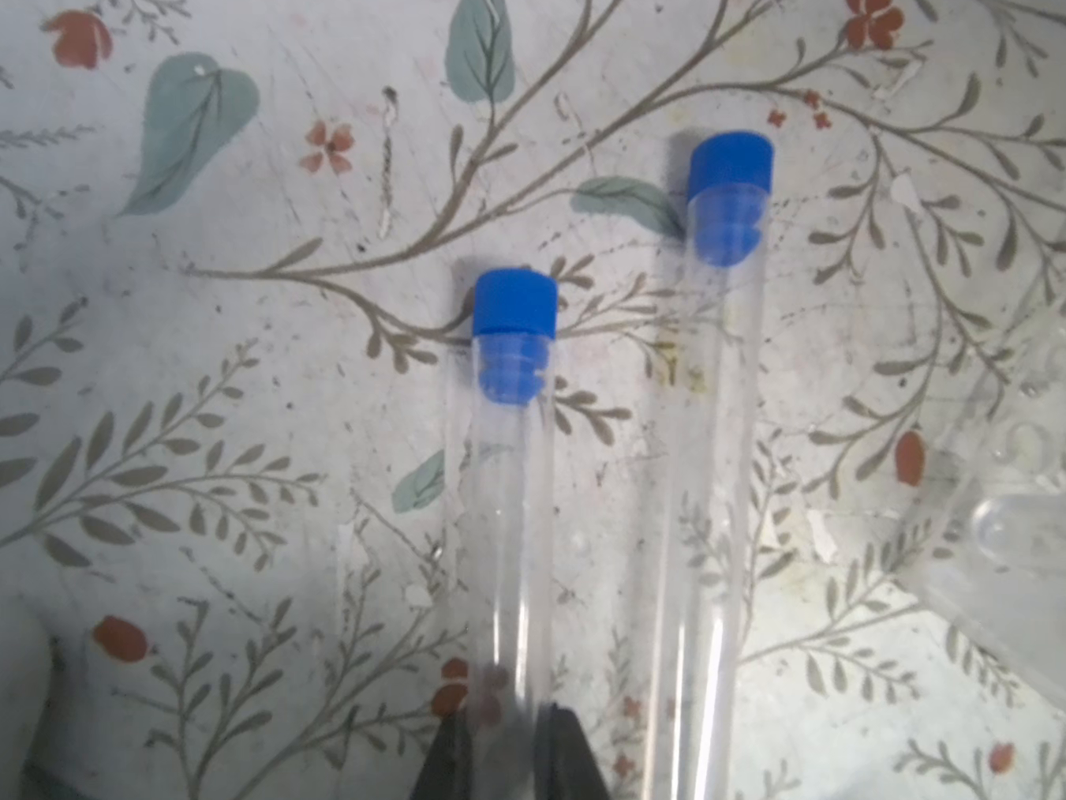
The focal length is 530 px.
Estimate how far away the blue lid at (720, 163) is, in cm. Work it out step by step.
True size ≈ 1.5 cm
Edges: (691, 166), (773, 160)
Size in pixels = √((773 − 691)² + (166 − 160)²) = 82 px
Distance = focal length × true size ÷ size in pixels = 530 × 1.5 ÷ 82 = 9.7 cm
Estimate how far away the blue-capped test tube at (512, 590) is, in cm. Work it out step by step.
True size ≈ 1.6 cm
Edges: (464, 589), (548, 591)
Size in pixels = √((548 − 464)² + (591 − 589)²) = 84 px
Distance = focal length × true size ÷ size in pixels = 530 × 1.6 ÷ 84 = 10.1 cm
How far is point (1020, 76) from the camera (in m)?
0.125
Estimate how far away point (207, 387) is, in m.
0.098
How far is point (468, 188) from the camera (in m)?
0.107
